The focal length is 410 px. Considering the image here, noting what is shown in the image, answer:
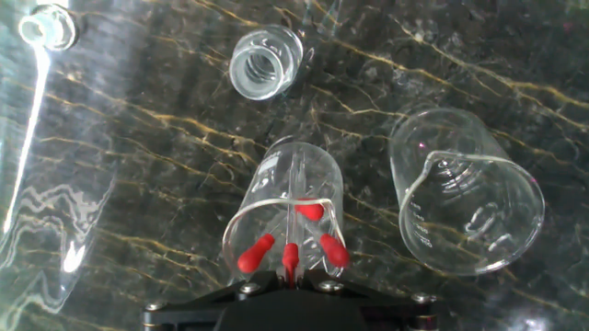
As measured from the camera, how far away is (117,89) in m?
0.36

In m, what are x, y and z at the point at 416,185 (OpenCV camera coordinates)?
(0.071, 0.014, 0.249)

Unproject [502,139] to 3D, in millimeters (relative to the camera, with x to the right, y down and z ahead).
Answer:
(167, -18, 341)

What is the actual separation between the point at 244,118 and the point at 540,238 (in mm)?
285

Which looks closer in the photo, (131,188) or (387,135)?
(387,135)

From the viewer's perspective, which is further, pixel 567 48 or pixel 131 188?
pixel 131 188

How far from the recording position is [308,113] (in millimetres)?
350

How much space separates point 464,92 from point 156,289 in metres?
0.37

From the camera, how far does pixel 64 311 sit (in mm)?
486

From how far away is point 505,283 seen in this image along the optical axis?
0.40 m

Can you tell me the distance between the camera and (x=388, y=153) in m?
0.36

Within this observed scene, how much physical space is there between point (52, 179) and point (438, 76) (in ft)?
1.21

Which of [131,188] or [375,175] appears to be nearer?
[375,175]

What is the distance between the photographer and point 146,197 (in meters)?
0.40

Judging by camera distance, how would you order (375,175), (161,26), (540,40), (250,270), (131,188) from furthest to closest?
1. (131,188)
2. (375,175)
3. (161,26)
4. (540,40)
5. (250,270)

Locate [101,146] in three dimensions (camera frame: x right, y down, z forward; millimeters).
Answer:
(-181, -14, 386)

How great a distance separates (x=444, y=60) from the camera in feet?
1.05

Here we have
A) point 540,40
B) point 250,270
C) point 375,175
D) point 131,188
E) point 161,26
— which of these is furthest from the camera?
point 131,188

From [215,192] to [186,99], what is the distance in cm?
9.2

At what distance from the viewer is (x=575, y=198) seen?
35.5 cm

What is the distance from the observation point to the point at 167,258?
1.425 feet

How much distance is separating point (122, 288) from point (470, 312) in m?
0.37

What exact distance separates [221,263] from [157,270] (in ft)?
0.24
